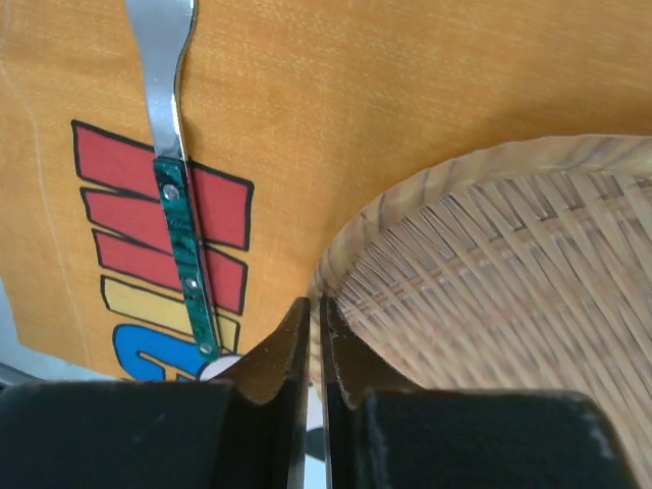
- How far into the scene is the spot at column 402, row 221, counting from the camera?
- Roughly 131mm.
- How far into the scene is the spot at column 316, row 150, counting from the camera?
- Roughly 129mm.
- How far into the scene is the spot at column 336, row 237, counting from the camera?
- Roughly 144mm.
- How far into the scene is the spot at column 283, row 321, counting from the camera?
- Roughly 114mm.
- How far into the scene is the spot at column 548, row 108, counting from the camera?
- Roughly 104mm.
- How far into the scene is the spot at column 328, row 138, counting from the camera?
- Roughly 125mm.
